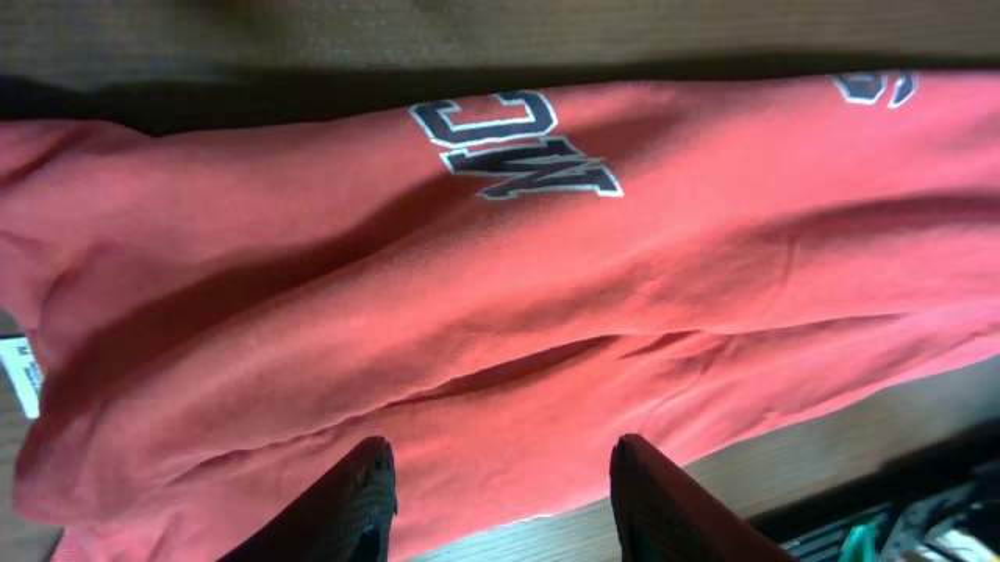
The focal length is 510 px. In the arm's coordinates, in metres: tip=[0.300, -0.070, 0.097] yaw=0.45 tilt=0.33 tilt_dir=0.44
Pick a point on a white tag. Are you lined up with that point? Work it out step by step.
White tag: pixel (24, 375)
Spot straight below the gripper: (437, 325)
Gap right in the image ≈ -0.127 m
Gap up in the image ≈ -0.028 m
Image right, in the arm's axes = (cos(yaw), sin(yaw)) = (cos(0.45), sin(0.45)) = (0.900, 0.435)
Image up, in the arm's axes = (-sin(yaw), cos(yaw)) = (-0.435, 0.900)
Move = gap right × image right + gap up × image up = -0.127 × (0.900, 0.435) + (-0.028) × (-0.435, 0.900) = (-0.102, -0.080) m
Goal = tip + move = (0.300, -0.070) + (-0.102, -0.080) = (0.198, -0.150) m
Length of the move = √((-0.102)² + (-0.080)²) = 0.130 m
Lined up (within 0.02 m)? 0.130 ≥ 0.02, so no
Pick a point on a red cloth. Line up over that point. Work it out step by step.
Red cloth: pixel (467, 297)
Spot straight below the gripper: (437, 325)
Gap right in the image ≈ 0.008 m
Gap up in the image ≈ 0.010 m
Image right, in the arm's axes = (cos(yaw), sin(yaw)) = (cos(0.45), sin(0.45)) = (0.900, 0.435)
Image up, in the arm's axes = (-sin(yaw), cos(yaw)) = (-0.435, 0.900)
Move = gap right × image right + gap up × image up = 0.008 × (0.900, 0.435) + 0.010 × (-0.435, 0.900) = (0.003, 0.012) m
Goal = tip + move = (0.300, -0.070) + (0.003, 0.012) = (0.303, -0.058) m
Length of the move = √(0.003² + 0.012²) = 0.012 m
Lined up to begin with (within 0.02 m)? 0.012 < 0.02, so yes
